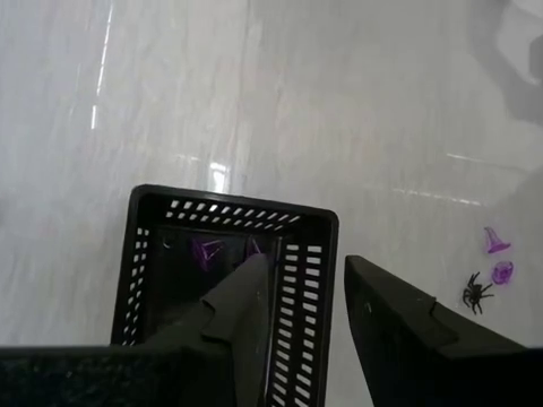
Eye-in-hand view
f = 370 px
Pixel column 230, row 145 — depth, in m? approx. 0.247 meters
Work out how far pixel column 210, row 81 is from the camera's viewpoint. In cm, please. approx. 24.5 centimeters
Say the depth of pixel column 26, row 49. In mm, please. approx. 209 millimeters
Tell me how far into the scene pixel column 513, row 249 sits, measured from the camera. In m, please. approx. 0.330 meters
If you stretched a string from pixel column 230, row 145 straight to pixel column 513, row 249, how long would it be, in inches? approx. 10.8 inches
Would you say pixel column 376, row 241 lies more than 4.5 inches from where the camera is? yes
